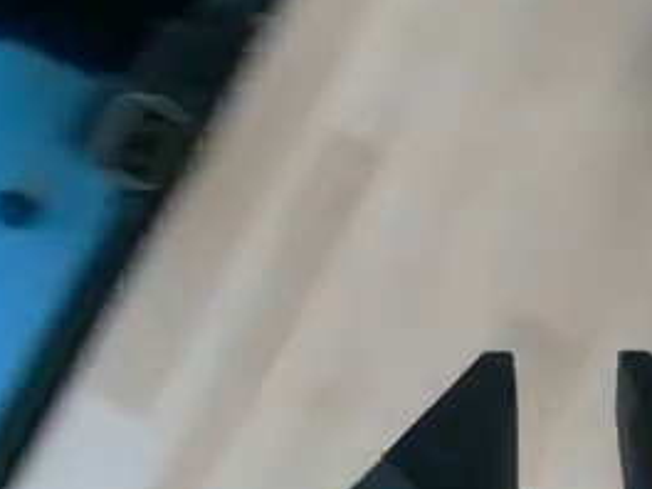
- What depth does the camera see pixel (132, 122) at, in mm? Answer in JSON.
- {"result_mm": 413}
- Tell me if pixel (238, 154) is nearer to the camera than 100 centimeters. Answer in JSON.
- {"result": true}
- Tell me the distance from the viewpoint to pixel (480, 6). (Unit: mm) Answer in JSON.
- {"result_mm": 413}
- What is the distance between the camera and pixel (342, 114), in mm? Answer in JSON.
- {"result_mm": 428}
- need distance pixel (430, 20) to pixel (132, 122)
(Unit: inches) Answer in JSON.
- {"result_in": 6}
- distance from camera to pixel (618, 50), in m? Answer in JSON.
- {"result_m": 0.38}
